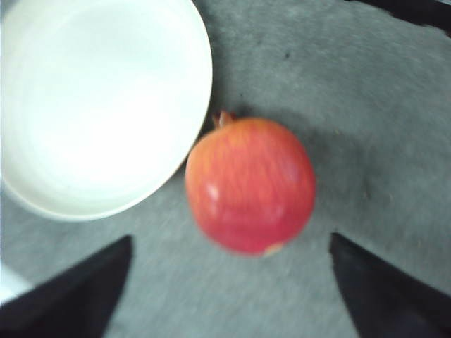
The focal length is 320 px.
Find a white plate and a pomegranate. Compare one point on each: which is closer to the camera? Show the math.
White plate: pixel (107, 77), depth: about 26.2 cm
Pomegranate: pixel (249, 176), depth: about 15.7 cm
Compare the depths: 15.7 < 26.2
Closer to the camera: pomegranate
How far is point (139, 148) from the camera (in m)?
0.246
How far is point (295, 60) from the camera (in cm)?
23.0
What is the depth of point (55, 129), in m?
0.268
